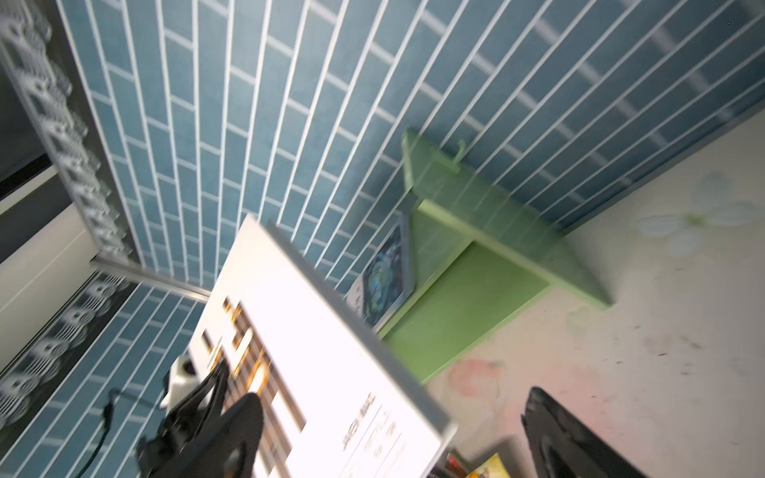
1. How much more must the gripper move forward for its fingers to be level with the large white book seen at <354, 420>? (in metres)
Around 0.051 m forward.
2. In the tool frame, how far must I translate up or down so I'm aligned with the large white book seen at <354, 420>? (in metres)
Shift 0.090 m down.
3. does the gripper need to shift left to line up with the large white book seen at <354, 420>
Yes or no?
Yes
